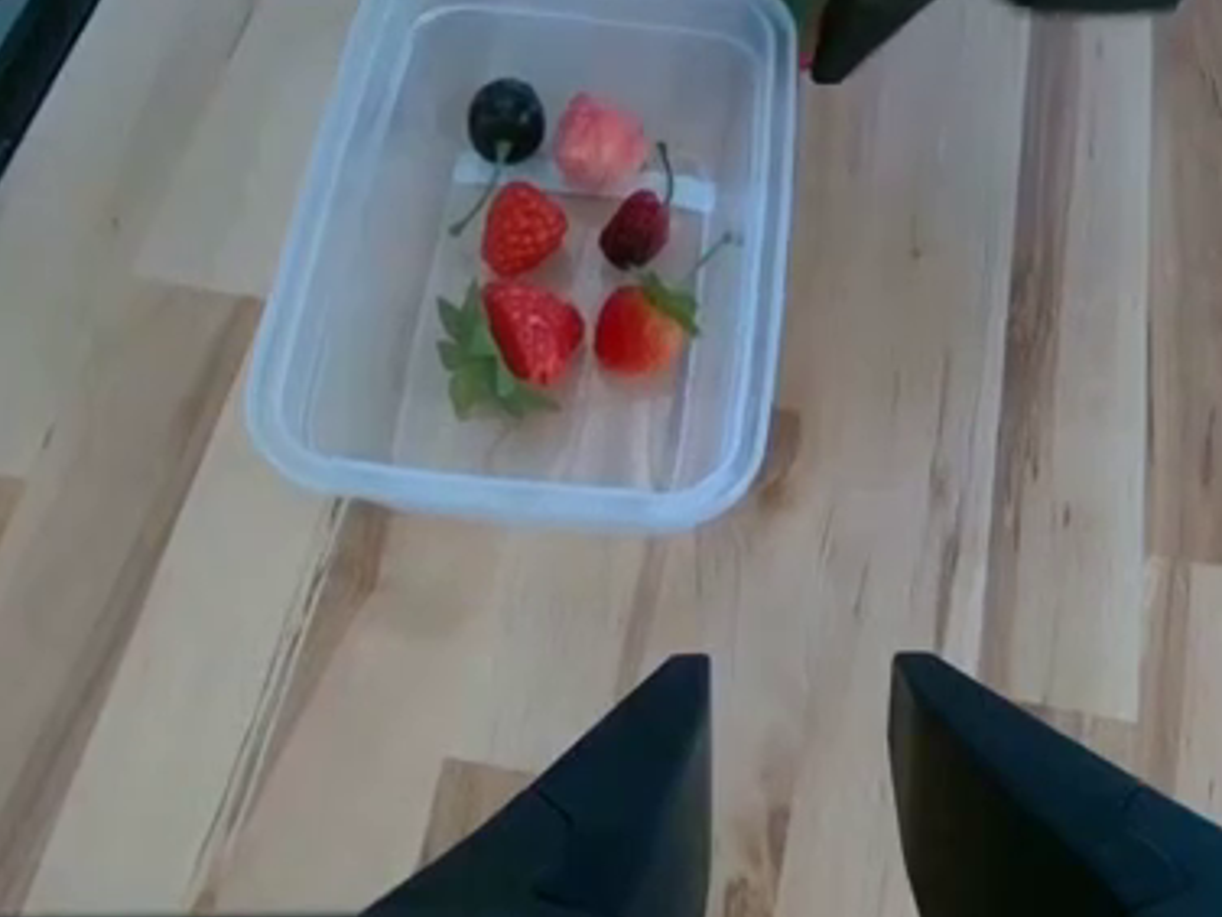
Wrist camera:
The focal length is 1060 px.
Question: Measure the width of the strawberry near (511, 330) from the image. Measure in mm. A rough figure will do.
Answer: 41mm.

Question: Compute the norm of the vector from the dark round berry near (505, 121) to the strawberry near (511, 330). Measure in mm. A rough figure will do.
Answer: 73mm.

